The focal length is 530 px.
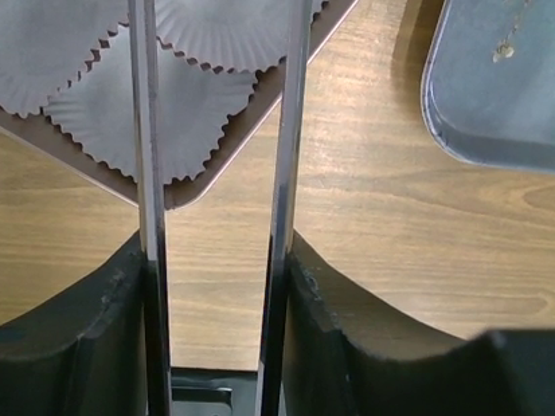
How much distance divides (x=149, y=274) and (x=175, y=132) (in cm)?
11.2

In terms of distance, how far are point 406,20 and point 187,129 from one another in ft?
0.381

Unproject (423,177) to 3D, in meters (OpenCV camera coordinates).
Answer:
(0.079, -0.017, 0.293)

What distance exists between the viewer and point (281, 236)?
134mm

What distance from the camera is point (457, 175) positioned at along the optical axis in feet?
0.974

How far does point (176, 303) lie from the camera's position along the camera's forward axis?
0.987ft

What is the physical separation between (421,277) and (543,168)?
0.301 feet

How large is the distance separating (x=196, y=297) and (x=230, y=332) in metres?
0.034

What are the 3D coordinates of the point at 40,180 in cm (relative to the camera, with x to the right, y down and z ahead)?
(-11.6, -1.3, 24.7)

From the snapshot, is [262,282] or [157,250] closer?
[157,250]

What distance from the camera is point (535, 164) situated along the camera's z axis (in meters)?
0.284

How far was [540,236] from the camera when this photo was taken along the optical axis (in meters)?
0.332

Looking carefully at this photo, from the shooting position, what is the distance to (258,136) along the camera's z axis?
0.261 meters

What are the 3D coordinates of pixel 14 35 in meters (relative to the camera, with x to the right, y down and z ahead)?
(-0.099, -0.065, 0.185)

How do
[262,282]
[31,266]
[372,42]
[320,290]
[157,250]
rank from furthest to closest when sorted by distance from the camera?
[262,282] → [31,266] → [372,42] → [157,250] → [320,290]

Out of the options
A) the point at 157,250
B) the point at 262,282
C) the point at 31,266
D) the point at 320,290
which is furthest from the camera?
the point at 262,282

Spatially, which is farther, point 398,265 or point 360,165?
point 398,265

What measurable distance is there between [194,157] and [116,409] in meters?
0.142

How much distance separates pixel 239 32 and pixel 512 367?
0.648 feet

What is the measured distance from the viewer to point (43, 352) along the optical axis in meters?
0.060

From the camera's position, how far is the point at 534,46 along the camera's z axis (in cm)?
26.3

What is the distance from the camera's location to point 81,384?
0.216 feet
